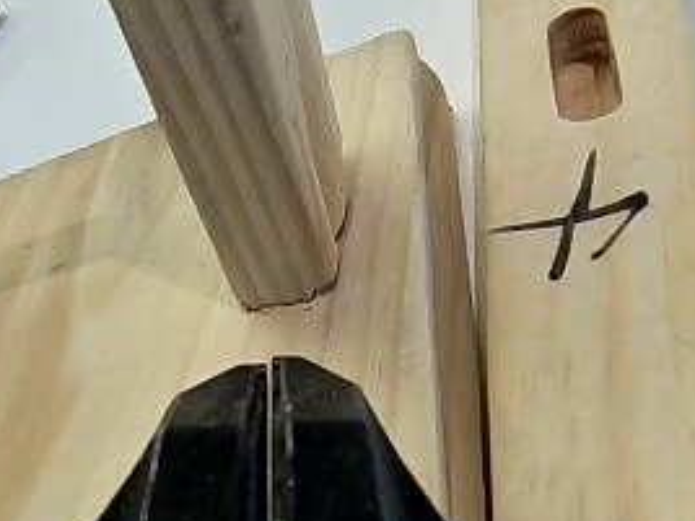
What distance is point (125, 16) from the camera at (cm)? Roughly 10.8 cm.
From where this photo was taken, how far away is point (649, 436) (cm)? Close to 10.3 cm.
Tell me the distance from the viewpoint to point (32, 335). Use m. Approximately 0.163 m.
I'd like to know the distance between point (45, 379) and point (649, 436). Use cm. Looks like 11.0 cm.
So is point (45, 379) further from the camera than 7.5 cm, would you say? yes
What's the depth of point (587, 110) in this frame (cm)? Looks like 14.8 cm.
